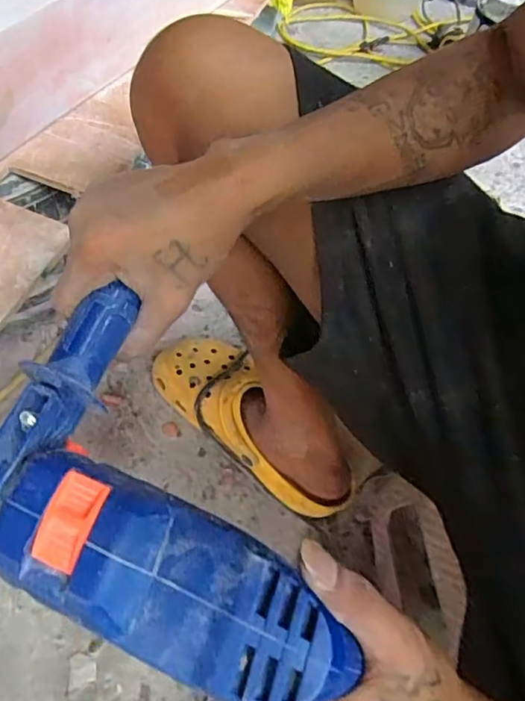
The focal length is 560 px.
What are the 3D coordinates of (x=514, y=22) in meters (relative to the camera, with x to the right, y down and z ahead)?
(0.160, -0.211, 0.350)

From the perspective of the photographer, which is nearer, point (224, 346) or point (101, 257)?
point (101, 257)

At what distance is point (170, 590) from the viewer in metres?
0.245

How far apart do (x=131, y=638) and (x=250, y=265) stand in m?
0.271

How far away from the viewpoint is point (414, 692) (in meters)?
0.295

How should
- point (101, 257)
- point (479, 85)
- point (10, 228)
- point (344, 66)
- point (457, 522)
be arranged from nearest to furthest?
point (101, 257)
point (479, 85)
point (457, 522)
point (10, 228)
point (344, 66)

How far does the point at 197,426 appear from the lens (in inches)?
27.61

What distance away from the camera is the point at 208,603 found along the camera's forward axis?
244 mm

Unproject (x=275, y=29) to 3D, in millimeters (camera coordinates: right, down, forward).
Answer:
(31, -710, 1135)

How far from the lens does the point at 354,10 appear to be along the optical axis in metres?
1.250

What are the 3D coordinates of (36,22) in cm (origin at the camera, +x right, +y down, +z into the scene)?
(-20.4, -29.7, 43.5)

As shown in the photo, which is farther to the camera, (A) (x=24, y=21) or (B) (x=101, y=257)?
(A) (x=24, y=21)

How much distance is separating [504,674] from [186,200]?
0.315 meters

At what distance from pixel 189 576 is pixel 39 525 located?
0.214ft

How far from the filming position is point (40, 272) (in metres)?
0.454

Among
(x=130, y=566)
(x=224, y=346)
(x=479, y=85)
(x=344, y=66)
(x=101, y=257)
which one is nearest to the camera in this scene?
(x=130, y=566)

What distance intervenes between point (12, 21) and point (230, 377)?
444mm

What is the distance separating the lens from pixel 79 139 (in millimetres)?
540

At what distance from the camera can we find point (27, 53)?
0.443 metres

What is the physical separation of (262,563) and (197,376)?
44.7cm

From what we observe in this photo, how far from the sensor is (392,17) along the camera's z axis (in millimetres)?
1239

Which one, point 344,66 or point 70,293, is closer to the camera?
point 70,293

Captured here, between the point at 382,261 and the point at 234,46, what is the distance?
18.1cm
